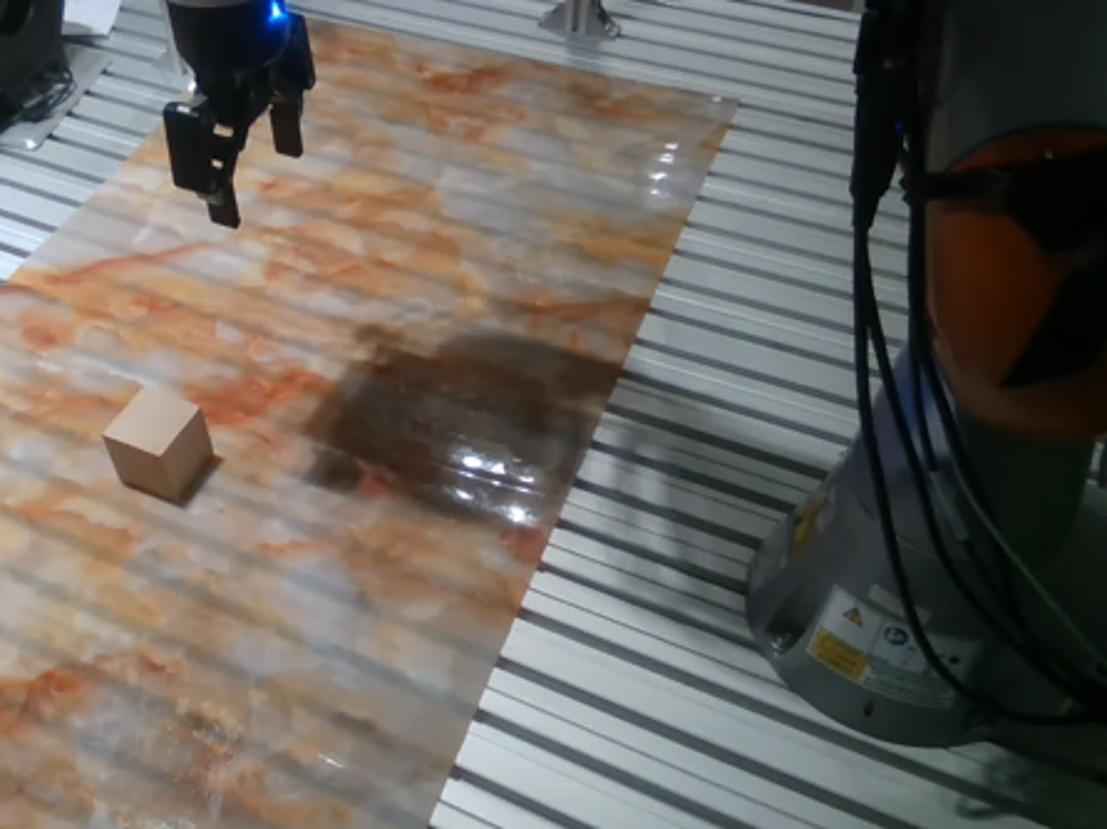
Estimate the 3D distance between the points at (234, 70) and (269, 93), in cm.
6.3
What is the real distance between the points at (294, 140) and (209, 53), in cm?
13.8
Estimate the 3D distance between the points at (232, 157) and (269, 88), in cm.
5.9
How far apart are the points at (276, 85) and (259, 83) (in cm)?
1.2
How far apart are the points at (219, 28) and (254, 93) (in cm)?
5.8
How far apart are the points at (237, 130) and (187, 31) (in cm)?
7.1
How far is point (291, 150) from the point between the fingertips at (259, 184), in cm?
4.3
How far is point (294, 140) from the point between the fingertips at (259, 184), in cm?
4.5
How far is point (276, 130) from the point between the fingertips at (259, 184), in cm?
4.7
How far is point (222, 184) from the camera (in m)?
0.77
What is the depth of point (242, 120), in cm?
75.6
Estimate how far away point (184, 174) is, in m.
0.76
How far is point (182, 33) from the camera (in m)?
0.72
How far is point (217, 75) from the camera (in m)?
0.73
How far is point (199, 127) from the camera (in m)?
0.72
